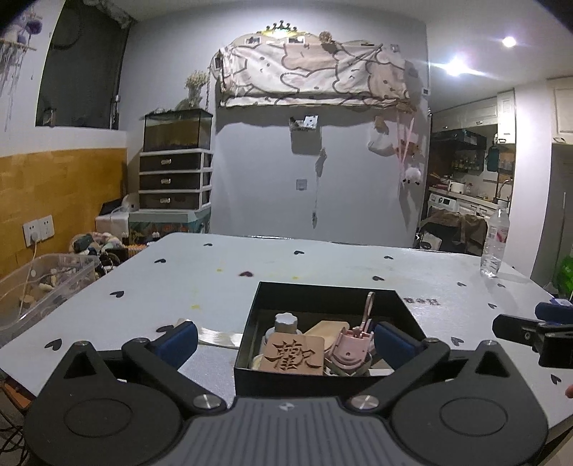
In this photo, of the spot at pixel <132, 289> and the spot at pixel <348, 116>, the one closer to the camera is the spot at pixel <132, 289>.
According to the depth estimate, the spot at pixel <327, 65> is 42.0 inches from the camera.
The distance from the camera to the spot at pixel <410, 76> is 41.6 inches.
